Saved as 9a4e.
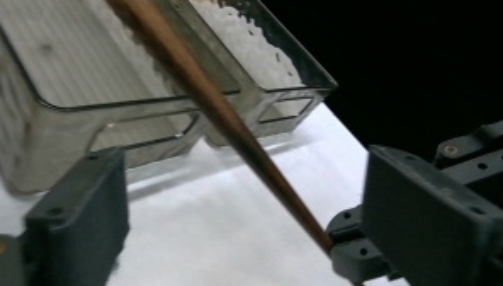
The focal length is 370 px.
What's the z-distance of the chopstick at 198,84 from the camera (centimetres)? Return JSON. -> {"value_cm": 7.5}
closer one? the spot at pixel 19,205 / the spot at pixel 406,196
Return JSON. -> {"value": "spot at pixel 406,196"}
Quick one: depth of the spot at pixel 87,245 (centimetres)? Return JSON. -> {"value_cm": 7.2}
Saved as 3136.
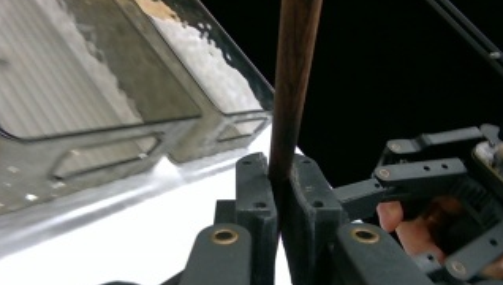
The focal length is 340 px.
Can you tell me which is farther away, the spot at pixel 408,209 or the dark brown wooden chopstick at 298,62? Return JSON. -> {"value": "spot at pixel 408,209"}
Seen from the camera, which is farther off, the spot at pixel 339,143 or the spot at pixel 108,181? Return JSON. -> {"value": "spot at pixel 339,143"}
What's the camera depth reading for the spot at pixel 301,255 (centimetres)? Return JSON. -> {"value_cm": 7.9}
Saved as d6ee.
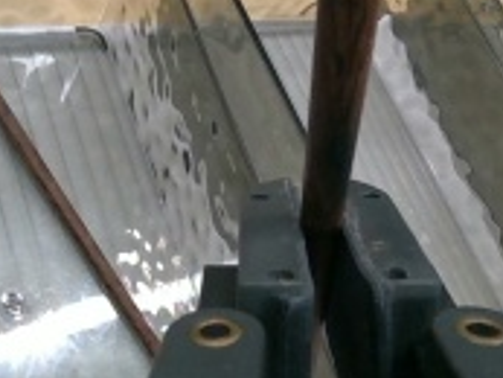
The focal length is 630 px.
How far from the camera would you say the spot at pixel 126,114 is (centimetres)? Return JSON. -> {"value_cm": 29.9}
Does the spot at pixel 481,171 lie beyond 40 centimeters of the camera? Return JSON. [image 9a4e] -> {"value": false}
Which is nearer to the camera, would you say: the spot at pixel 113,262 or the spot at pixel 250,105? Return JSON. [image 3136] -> {"value": "spot at pixel 113,262"}
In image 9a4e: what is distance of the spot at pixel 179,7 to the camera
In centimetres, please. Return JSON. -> {"value_cm": 33.0}
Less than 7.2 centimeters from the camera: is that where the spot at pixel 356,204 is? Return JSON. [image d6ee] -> {"value": false}
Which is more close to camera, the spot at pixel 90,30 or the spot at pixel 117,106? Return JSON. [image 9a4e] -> {"value": "spot at pixel 117,106"}
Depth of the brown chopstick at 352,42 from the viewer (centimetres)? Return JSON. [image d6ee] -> {"value_cm": 7.3}
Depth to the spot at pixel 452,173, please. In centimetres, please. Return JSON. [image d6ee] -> {"value_cm": 37.3}
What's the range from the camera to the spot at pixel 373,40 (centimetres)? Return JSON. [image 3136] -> {"value_cm": 107.9}
